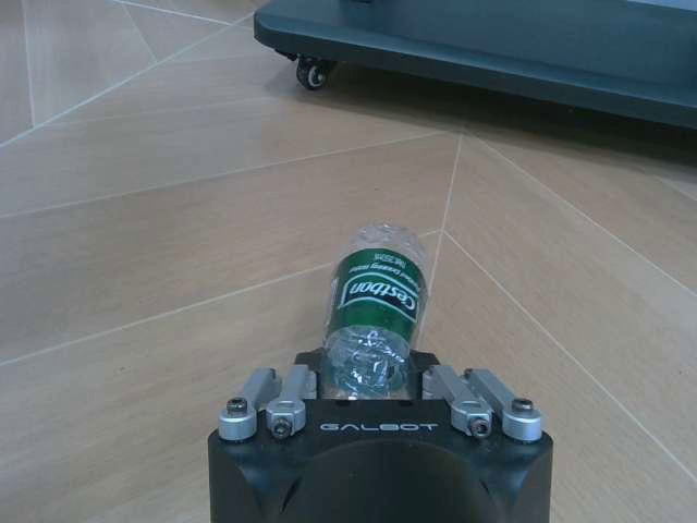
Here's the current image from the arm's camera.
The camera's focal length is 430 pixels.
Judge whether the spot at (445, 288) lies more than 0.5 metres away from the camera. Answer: No
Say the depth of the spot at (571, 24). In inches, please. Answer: 21.7 inches
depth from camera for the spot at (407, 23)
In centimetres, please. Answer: 48.3 centimetres
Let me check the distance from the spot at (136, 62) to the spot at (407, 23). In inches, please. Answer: 13.7 inches
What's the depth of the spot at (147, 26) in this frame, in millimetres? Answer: 646 millimetres
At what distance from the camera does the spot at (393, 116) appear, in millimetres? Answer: 504 millimetres
